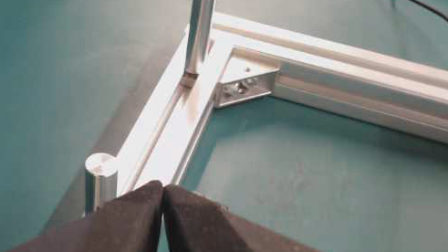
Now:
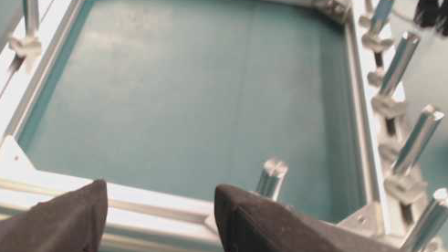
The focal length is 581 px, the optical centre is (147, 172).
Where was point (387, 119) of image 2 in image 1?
out of view
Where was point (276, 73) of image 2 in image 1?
out of view
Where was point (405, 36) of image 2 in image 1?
out of view
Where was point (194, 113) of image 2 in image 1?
out of view
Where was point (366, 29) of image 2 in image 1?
out of view
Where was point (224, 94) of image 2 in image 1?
out of view
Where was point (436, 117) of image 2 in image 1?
out of view
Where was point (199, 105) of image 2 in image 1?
out of view
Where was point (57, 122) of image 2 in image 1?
out of view
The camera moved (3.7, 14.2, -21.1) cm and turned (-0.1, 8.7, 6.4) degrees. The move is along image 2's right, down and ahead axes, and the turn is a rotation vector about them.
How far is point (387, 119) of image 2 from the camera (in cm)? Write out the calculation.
In image 1: out of view, so can't triangulate
Depth: about 42.6 cm
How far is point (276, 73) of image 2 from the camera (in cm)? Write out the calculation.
In image 1: out of view, so can't triangulate
Depth: about 49.3 cm
